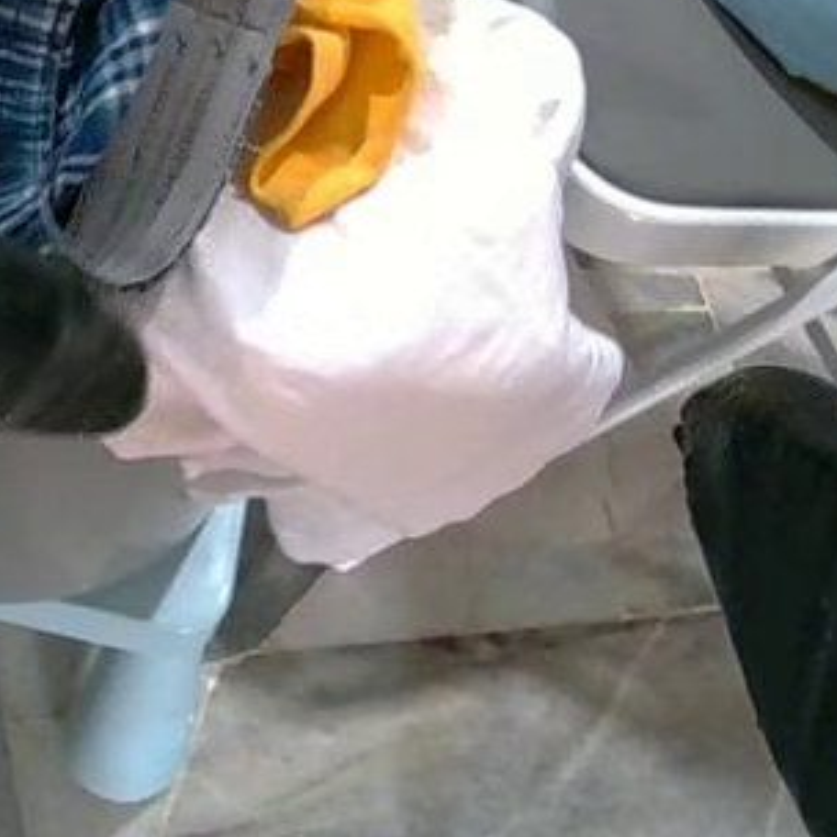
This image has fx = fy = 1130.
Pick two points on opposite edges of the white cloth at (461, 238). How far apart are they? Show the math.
Actual span ~ 16.3 cm
Opposite edges: (267, 502), (583, 74)
Span in pixels = sqrt((583 - 267)**2 + (502 - 74)**2) = 532 px
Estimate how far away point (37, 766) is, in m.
0.771
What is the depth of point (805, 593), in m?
0.082
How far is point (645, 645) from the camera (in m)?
0.933
